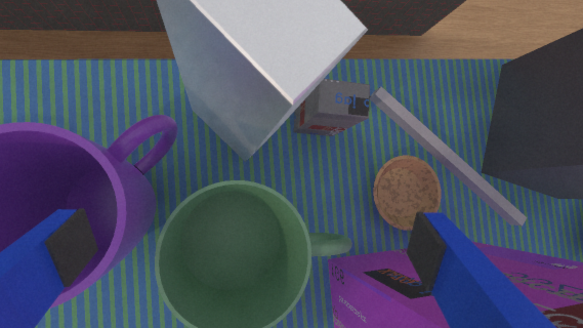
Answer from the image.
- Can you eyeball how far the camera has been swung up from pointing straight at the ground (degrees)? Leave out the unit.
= 14
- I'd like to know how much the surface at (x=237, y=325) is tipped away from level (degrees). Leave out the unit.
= 88
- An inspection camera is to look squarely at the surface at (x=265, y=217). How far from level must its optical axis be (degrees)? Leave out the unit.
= 89
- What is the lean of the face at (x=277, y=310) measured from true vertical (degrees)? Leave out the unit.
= 2
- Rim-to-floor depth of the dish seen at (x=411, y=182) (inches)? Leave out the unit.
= 0.5
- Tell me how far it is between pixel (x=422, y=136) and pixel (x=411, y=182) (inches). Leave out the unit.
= 1.7
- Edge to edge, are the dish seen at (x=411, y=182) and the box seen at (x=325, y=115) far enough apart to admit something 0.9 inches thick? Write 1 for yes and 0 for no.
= 1
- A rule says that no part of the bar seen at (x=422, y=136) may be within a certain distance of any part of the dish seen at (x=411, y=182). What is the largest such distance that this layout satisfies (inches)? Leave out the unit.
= 0.7
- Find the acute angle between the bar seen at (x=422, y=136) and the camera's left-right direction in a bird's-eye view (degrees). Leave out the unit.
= 38
